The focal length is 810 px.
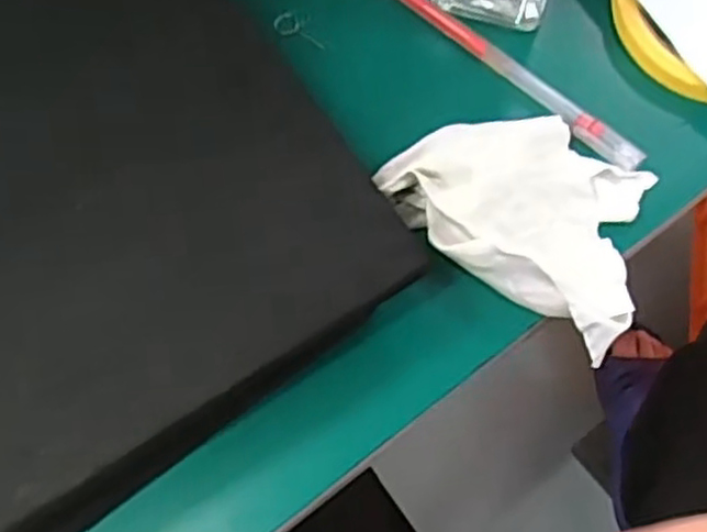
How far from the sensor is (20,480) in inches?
10.79

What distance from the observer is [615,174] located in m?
0.340

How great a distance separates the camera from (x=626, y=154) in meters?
0.346

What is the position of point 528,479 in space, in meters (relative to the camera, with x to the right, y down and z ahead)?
(0.211, 0.257, 0.939)

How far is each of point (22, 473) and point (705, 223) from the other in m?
0.868

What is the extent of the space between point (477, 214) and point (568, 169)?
1.90 inches

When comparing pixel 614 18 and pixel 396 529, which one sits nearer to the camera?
pixel 614 18

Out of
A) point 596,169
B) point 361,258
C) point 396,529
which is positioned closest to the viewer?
point 361,258

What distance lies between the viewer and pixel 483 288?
325 millimetres

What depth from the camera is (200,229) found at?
12.55 inches

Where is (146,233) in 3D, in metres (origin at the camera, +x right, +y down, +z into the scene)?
(-0.079, -0.012, 0.322)

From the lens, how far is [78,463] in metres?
0.275

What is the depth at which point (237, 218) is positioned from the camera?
0.318 metres

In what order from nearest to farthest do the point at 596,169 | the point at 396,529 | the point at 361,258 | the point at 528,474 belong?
the point at 361,258 → the point at 596,169 → the point at 396,529 → the point at 528,474

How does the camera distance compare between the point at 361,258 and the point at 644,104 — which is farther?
the point at 644,104

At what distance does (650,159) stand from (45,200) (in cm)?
25.1

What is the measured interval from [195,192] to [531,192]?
0.441ft

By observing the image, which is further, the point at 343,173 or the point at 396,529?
the point at 396,529

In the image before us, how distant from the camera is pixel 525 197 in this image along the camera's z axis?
32.9cm

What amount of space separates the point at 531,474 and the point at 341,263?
0.721 m

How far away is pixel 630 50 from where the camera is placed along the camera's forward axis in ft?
1.202

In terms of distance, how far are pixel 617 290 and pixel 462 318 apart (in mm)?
65

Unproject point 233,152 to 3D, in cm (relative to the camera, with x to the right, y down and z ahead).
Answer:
(-4.7, -4.4, 33.3)
